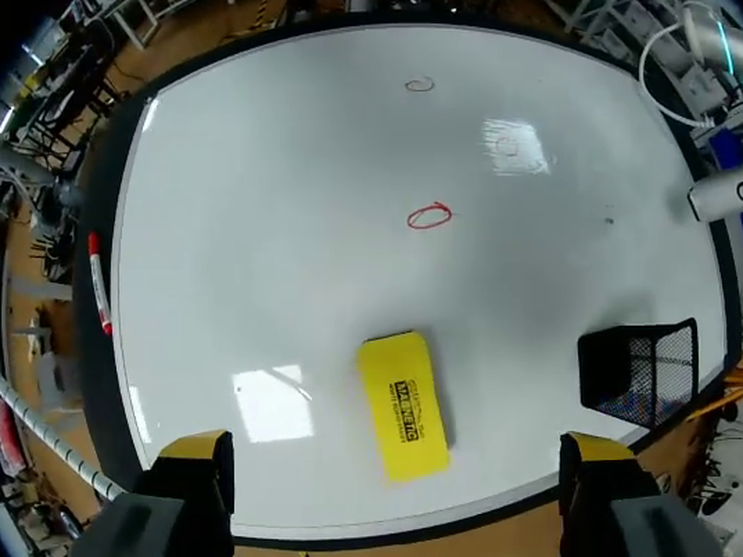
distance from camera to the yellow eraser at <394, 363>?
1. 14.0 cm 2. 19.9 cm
2.
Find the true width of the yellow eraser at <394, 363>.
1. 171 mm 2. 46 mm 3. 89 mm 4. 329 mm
2.
